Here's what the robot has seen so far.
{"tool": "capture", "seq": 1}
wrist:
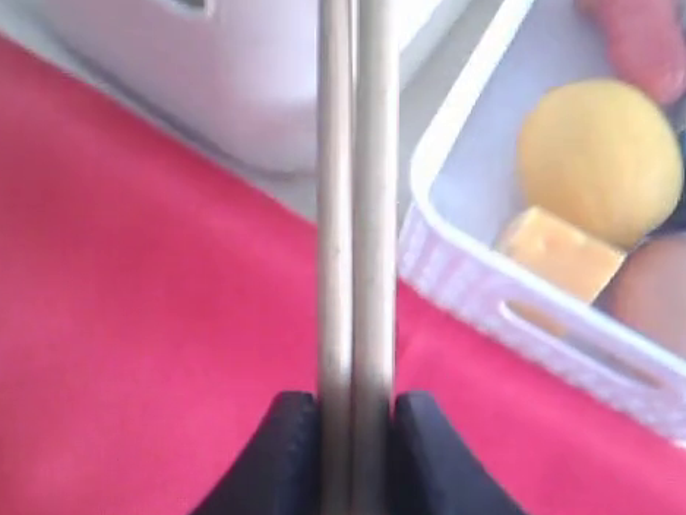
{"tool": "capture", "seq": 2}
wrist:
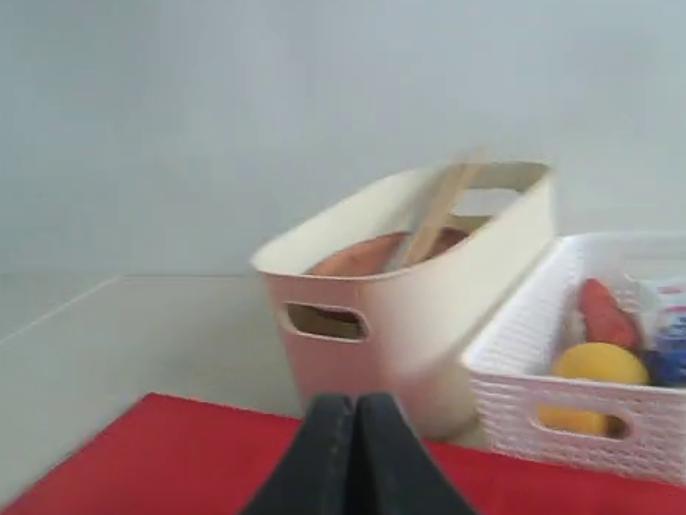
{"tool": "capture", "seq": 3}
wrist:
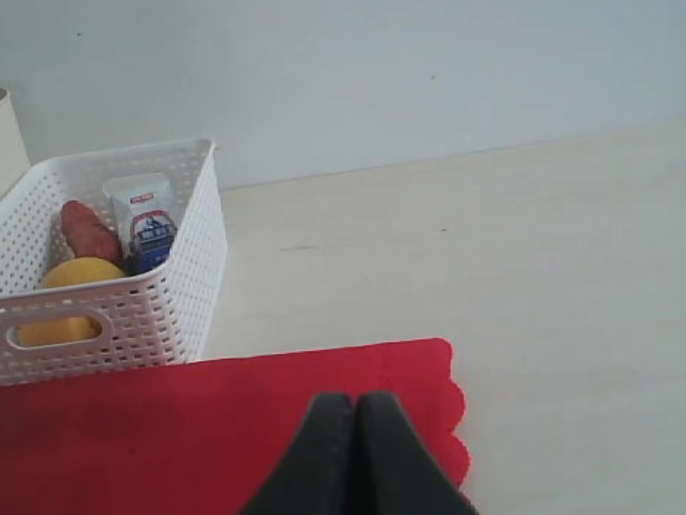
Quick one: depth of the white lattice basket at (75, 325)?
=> around 42.2 centimetres
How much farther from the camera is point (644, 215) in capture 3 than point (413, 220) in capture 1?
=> 32.8 centimetres
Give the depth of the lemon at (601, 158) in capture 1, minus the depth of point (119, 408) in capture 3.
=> -15.5 centimetres
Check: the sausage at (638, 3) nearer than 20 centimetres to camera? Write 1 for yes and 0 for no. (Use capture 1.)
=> 0
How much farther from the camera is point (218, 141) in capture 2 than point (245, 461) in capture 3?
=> 53.5 centimetres
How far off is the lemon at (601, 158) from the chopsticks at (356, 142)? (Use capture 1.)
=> around 17.0 centimetres
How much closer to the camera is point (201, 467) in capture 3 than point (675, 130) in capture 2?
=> 23.3 centimetres
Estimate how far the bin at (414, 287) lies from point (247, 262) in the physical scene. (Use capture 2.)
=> around 53.3 centimetres
